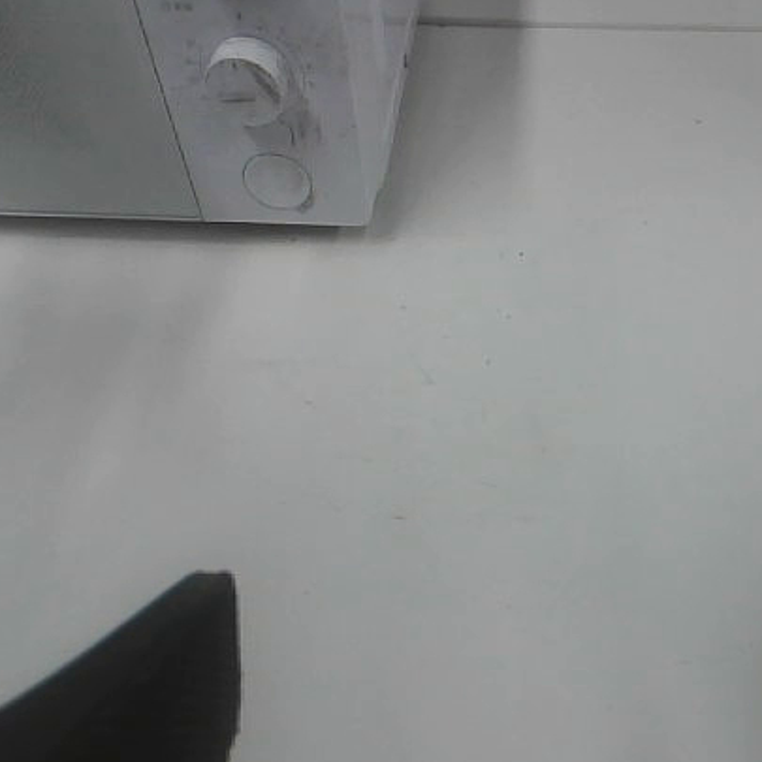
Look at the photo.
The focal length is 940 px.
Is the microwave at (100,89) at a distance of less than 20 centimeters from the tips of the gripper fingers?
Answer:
nope
